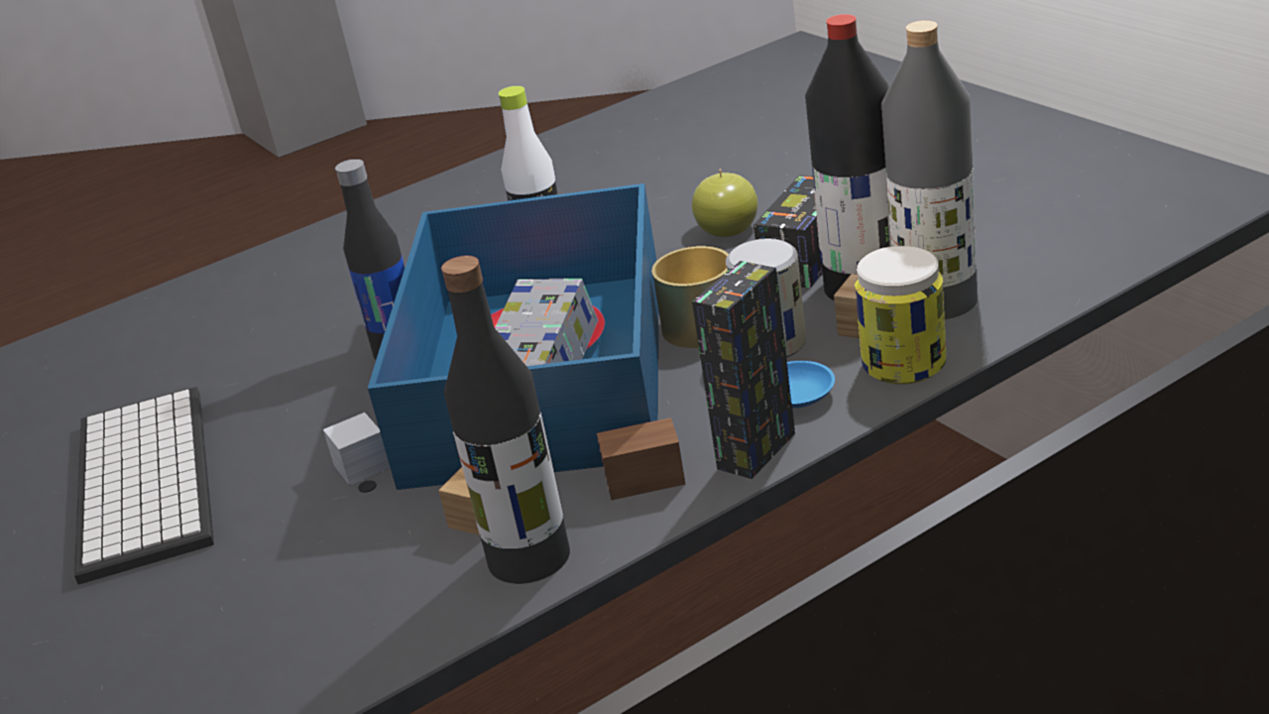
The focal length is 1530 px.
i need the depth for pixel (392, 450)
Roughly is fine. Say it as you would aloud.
One hundred forty-eight centimetres
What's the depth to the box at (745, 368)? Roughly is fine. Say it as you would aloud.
One hundred thirty-eight centimetres
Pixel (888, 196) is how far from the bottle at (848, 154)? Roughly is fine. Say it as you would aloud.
Six centimetres
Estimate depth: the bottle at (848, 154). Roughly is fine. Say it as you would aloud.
One hundred fifty-eight centimetres
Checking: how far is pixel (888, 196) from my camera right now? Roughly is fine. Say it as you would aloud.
One hundred fifty-nine centimetres
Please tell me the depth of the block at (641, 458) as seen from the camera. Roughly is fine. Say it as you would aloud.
One hundred forty-two centimetres
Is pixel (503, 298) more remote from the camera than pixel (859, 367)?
Yes
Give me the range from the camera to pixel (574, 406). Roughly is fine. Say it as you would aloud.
One hundred forty-five centimetres
